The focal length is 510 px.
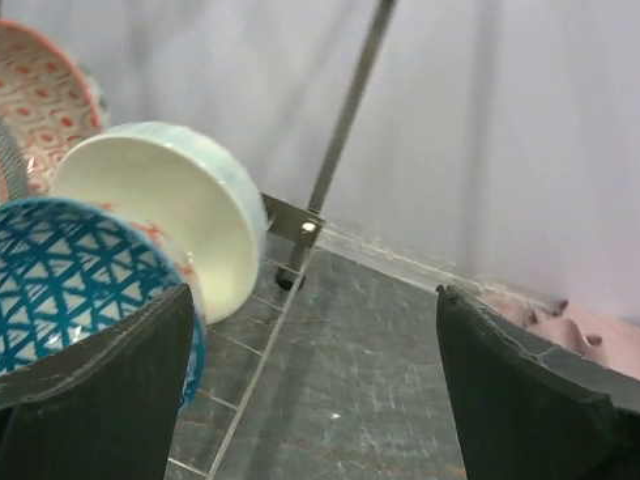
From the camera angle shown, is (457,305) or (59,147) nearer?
(457,305)

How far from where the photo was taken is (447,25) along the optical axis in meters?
0.345

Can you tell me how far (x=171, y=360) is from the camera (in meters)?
0.126

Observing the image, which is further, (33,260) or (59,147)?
(59,147)

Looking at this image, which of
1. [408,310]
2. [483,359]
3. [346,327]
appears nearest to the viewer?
[483,359]

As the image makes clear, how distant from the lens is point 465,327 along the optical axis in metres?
0.121

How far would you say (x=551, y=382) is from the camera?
0.080 meters

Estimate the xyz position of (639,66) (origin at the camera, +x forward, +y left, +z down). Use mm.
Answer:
(338, -214, -116)

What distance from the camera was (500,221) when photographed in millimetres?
424

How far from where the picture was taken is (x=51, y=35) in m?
0.410

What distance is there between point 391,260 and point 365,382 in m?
0.133

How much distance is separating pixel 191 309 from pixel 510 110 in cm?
30.7

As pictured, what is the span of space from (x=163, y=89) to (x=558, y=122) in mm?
306

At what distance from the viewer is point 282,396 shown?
0.330 metres

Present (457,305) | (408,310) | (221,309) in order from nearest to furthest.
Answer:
(457,305) → (221,309) → (408,310)

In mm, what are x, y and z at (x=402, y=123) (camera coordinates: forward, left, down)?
(389, -63, -89)

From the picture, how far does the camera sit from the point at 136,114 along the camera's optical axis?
431 millimetres

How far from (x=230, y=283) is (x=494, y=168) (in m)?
0.234

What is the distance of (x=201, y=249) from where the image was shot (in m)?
0.275

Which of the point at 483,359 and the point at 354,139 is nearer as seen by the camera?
the point at 483,359

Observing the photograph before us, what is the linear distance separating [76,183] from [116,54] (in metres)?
0.196

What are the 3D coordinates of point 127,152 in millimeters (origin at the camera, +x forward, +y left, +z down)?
(246, 93, -42)
